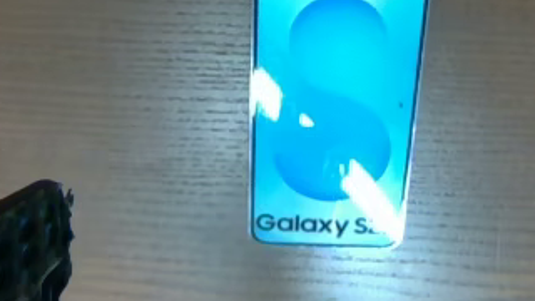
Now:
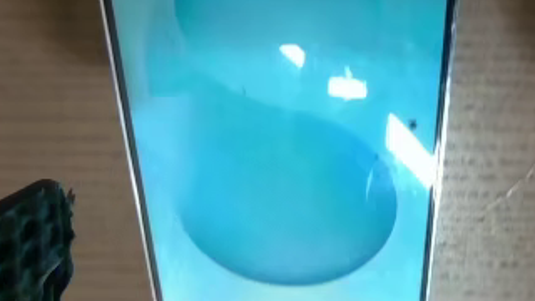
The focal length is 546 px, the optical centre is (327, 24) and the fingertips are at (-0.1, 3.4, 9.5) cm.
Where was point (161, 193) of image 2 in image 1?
[265, 142]
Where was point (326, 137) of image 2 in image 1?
[356, 111]
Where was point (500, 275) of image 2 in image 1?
[444, 201]
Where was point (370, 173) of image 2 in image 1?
[378, 131]
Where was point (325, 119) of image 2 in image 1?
[356, 101]
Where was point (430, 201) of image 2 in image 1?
[407, 150]
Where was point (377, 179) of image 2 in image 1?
[381, 136]
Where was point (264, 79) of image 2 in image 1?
[328, 78]
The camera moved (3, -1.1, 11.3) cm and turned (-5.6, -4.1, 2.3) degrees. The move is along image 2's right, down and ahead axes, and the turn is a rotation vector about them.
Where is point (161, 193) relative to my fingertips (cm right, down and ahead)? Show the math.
In image 1: (265, 142)
Lens distortion: small
Corrected for the turn = (265, 142) rotated by (5.6, 4.1, -2.3) degrees = (309, 88)
Shift in x = 309 − 161 = 148 px
Pixels from centre = 309 − 327 = -18 px
Depth = (focal length × move right − pixels from centre × move ahead) ÷ shift = (546 × 3 − (-18) × 11.3) ÷ 148 = (1638 − (-203.4)) ÷ 148 = 1841.4 ÷ 148 = 12.4 cm
Right of the camera = (x − centre x) × depth ÷ focal length = (161 − 327) × 12.4 ÷ 546 = -3.8 cm
Down from the camera = (y − centre y) × depth ÷ focal length = (193 − 24) × 12.4 ÷ 546 = 3.8 cm
From the fingertips = (right, down, depth) − fingertips = (-3.8, 3.8, 12.4) − (-0.1, 3.4, 9.5) = (-3.7, 0.4, 2.9) cm
Would the fingertips close on that exact spot? no
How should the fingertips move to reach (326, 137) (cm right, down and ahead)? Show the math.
In image 1: (356, 111)
Lens distortion: small
Corrected for the turn = (356, 111) rotated by (5.6, 4.1, -2.3) degrees = (397, 55)
Shift in y = 55 − 137 = -82 px
Pixels from centre = 55 − 24 = 31 px
Depth = (focal length × move down − pixels from centre × move ahead) ÷ shift = (546 × (-1.1) − 31 × 11.3) ÷ (-82) = (-600.6 − 350.3) ÷ (-82) = -950.9 ÷ (-82) = 11.6 cm
Right of the camera = (x − centre x) × depth ÷ focal length = (326 − 327) × 11.6 ÷ 546 = 0.0 cm
Down from the camera = (y − centre y) × depth ÷ focal length = (137 − 24) × 11.6 ÷ 546 = 2.4 cm
From the fingertips = (right, down, depth) − fingertips = (0.0, 2.4, 11.6) − (-0.1, 3.4, 9.5) = (0.1, -1.0, 2.1) cm
Would the fingertips close on that exact spot? no
